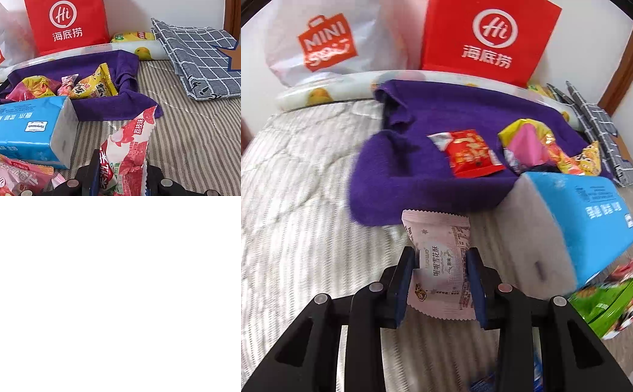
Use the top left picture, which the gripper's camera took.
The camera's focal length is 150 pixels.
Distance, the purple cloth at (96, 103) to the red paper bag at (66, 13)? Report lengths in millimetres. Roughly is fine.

313 mm

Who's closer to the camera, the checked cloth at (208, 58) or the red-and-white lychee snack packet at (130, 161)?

the red-and-white lychee snack packet

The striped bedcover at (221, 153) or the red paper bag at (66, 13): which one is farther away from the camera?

the red paper bag

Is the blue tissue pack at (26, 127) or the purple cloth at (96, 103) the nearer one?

the blue tissue pack

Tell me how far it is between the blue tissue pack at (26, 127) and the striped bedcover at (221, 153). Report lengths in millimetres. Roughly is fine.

244 mm

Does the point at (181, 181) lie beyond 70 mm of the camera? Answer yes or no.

yes

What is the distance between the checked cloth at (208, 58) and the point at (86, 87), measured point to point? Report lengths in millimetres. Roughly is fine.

286 mm

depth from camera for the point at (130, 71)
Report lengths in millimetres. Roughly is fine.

300 mm

